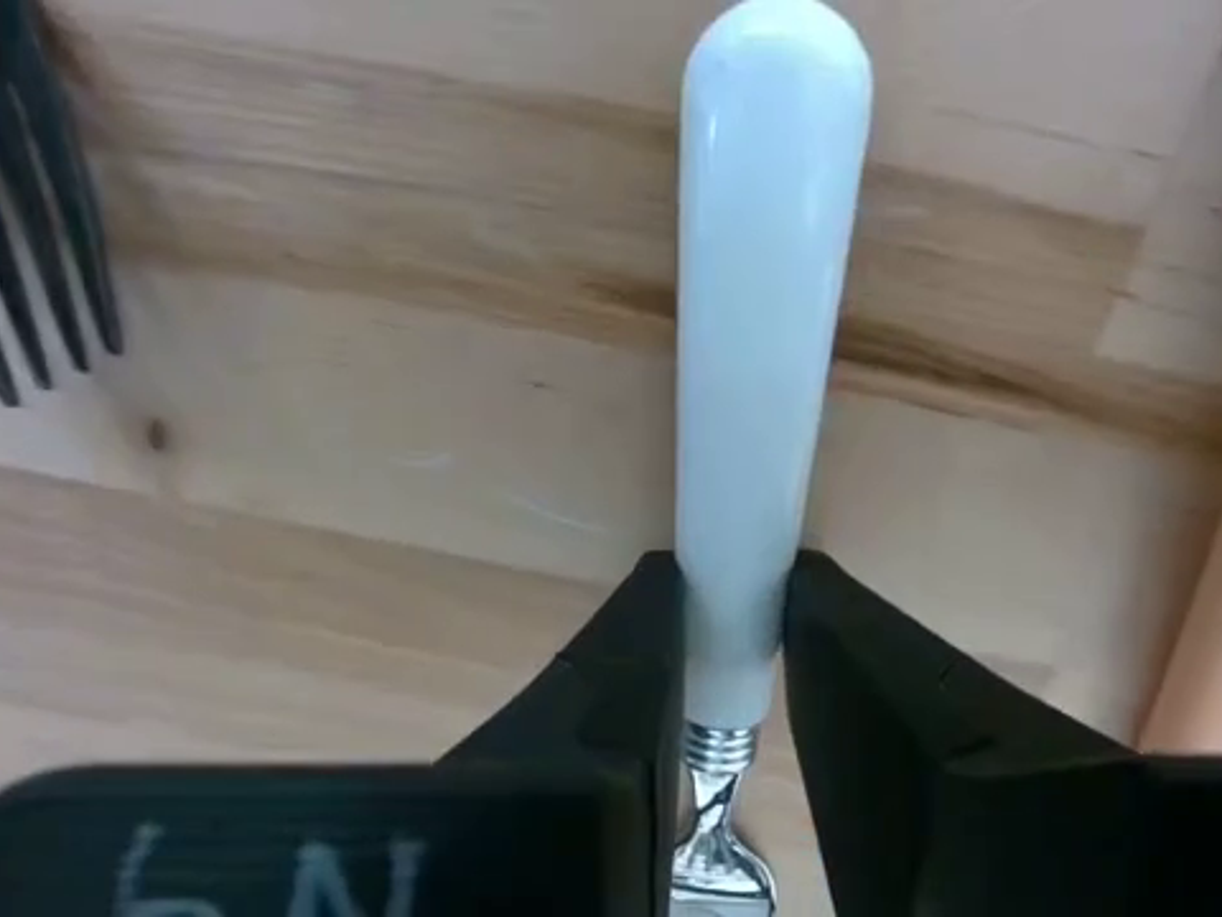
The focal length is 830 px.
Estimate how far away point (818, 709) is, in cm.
8.6
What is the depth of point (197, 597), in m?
0.103
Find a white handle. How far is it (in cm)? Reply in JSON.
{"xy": [780, 72], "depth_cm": 7.1}
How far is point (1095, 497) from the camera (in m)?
0.092
